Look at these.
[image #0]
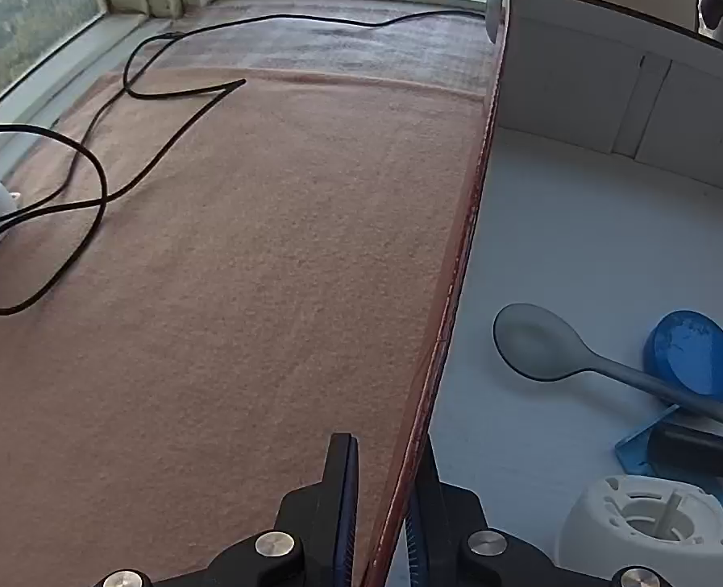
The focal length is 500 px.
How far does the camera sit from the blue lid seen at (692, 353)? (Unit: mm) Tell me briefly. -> 183 mm or so.
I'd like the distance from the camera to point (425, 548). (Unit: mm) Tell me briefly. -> It's about 77 mm away.
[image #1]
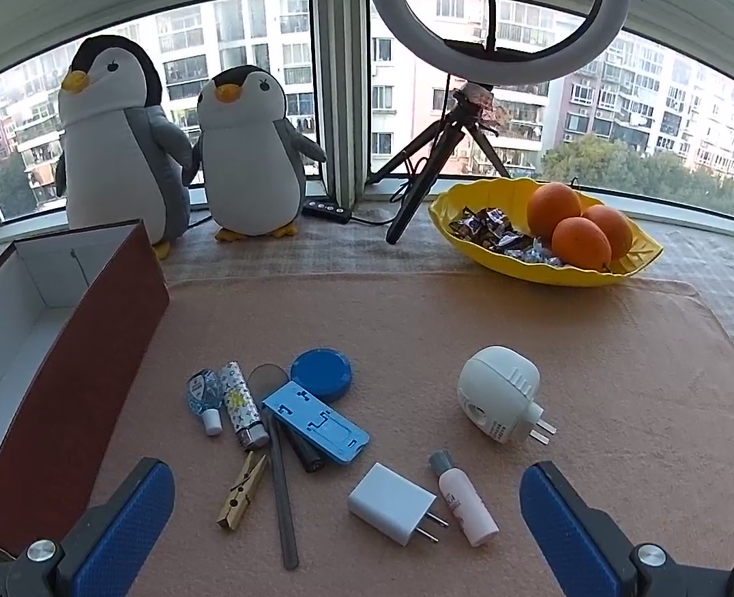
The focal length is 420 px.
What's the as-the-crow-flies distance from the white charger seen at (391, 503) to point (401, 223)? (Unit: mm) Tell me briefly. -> Roughly 339 mm in a straight line.
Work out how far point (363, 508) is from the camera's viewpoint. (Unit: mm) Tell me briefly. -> Roughly 236 mm.
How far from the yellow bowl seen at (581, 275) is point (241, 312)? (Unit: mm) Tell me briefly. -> Around 345 mm, point to point.
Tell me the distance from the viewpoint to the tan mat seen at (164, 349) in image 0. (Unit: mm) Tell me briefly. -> About 212 mm.
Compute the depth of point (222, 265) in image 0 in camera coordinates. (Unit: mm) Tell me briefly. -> About 239 mm from the camera.
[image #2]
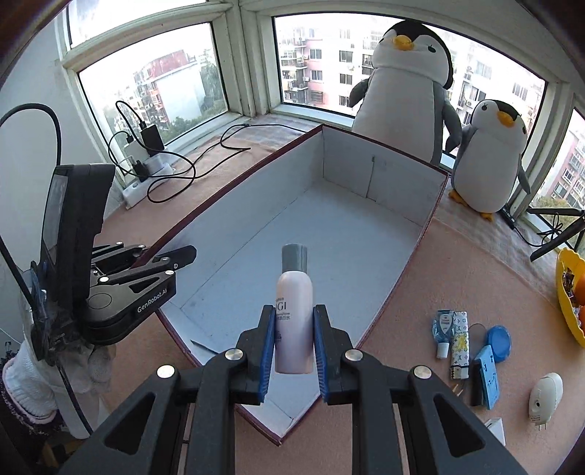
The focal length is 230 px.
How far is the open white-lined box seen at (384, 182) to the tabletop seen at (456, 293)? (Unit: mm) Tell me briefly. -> Around 182 mm.
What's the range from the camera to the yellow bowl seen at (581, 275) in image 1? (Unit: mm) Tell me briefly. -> It's about 390 mm away.
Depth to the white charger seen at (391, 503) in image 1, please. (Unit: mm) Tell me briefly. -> Around 237 mm.
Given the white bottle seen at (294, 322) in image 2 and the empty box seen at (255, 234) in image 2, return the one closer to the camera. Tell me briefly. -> It looks like the white bottle is nearer.
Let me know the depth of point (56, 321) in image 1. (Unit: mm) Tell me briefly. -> Approximately 395 mm.
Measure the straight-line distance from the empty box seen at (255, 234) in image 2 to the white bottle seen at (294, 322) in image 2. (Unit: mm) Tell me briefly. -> I get 212 mm.
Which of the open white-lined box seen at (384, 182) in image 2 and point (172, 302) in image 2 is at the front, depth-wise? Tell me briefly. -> That's point (172, 302) in image 2.
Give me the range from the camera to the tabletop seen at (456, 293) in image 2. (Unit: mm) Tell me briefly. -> 234 mm, roughly.
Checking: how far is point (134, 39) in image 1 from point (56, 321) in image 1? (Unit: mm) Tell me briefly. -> They're about 388 mm apart.
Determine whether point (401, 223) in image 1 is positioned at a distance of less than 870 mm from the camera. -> Yep.
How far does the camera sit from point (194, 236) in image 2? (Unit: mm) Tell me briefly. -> Point (194, 236) in image 2 sits about 214 mm away.
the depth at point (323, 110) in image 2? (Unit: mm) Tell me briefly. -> Depth: 513 mm.
